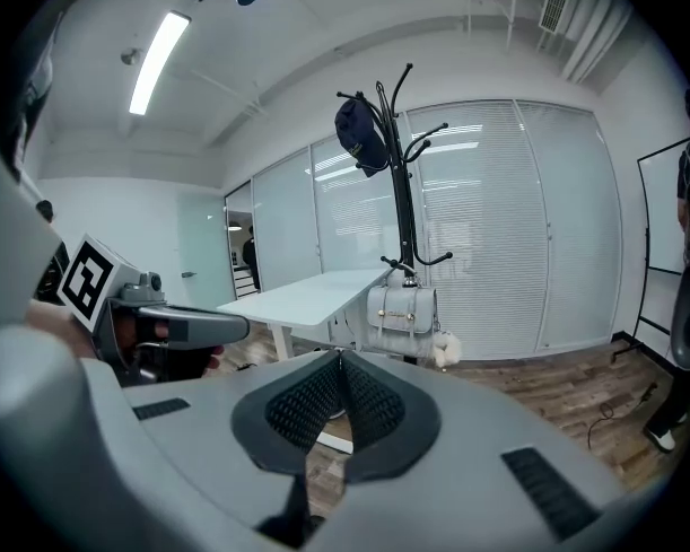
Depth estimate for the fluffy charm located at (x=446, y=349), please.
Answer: Somewhere near 40.2cm.
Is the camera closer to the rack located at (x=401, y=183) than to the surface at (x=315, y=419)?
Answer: No
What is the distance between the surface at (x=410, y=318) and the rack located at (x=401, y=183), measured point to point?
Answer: ~41.3cm
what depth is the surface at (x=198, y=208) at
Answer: I'd say 231.7cm.
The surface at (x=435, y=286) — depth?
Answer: Roughly 141.1cm from the viewpoint.
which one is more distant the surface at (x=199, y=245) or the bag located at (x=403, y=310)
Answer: The surface at (x=199, y=245).
